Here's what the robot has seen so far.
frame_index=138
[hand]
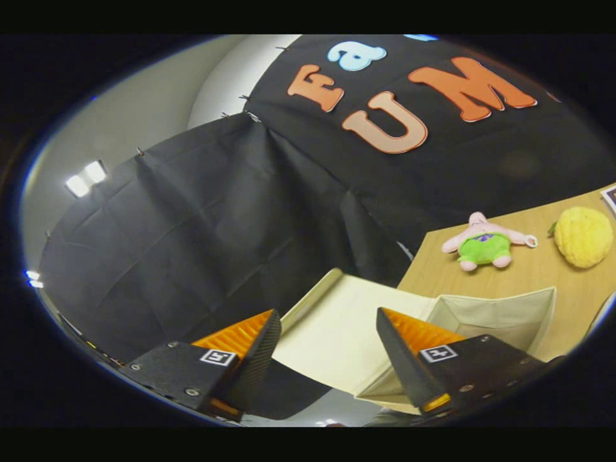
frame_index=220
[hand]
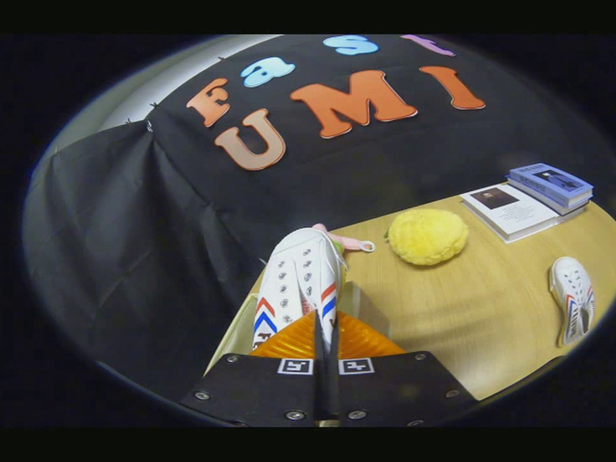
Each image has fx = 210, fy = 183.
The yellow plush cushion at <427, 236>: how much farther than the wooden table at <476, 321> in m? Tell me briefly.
Roughly 0.116 m farther from the camera.

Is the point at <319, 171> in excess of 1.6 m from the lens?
no

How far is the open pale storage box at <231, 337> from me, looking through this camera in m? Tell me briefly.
Somewhere near 0.252 m.

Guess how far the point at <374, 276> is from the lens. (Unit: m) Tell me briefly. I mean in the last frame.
Maybe 0.448 m.

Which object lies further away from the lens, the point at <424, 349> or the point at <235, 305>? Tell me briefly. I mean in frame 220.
The point at <235, 305> is further away.

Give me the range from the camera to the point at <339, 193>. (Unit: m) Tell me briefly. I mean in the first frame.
Approximately 1.020 m.

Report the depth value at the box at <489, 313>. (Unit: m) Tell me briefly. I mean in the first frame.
It's about 0.199 m away.

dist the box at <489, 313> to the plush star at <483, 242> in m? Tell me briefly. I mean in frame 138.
It's about 0.214 m.

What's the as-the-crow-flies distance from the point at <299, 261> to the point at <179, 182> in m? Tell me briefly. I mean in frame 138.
The distance is about 0.652 m.

